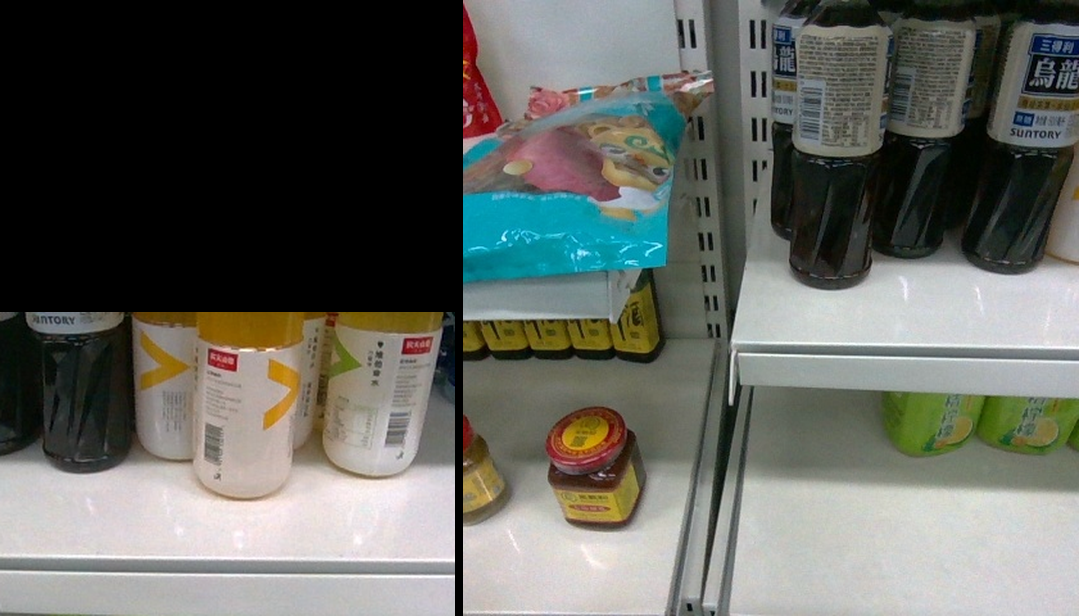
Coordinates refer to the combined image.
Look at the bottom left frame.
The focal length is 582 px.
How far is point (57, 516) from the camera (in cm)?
36.3
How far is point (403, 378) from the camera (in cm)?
35.8
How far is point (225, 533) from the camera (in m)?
0.346
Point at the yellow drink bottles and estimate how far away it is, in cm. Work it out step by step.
Location: (249, 340)
Edges: (198, 337), (301, 340)
Size in pixels = √((301 − 198)² + (340 − 337)²) = 103 px
Real size ≈ 5.9 cm
Distance from the camera = focal length × real size / size in pixels = 582 × 5.9 / 103 = 33.3 cm
